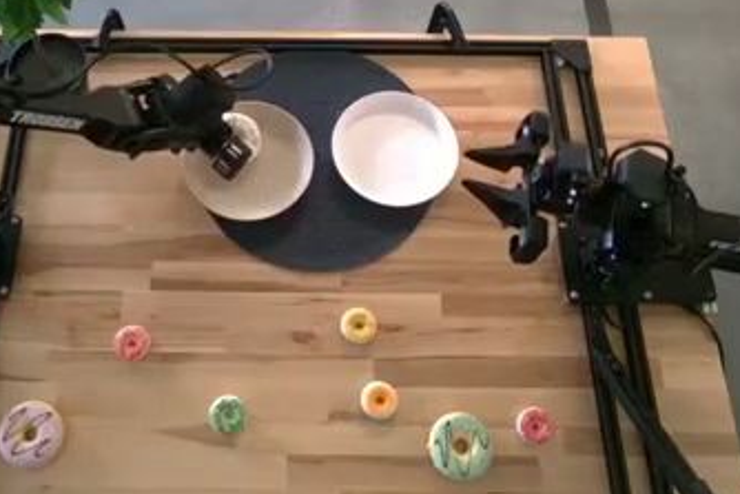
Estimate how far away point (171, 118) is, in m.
0.875
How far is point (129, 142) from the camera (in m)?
0.852
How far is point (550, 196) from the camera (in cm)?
82.8
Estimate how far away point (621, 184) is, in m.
0.799
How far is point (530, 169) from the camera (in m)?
0.879
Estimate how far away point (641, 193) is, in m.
0.777
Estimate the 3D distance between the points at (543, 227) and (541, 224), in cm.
0.3
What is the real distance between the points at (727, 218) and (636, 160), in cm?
17.3
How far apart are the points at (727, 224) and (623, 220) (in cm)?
12.4
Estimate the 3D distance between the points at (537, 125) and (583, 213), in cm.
12.0
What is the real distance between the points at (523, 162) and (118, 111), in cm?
50.1
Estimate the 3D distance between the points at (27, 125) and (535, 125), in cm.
60.1
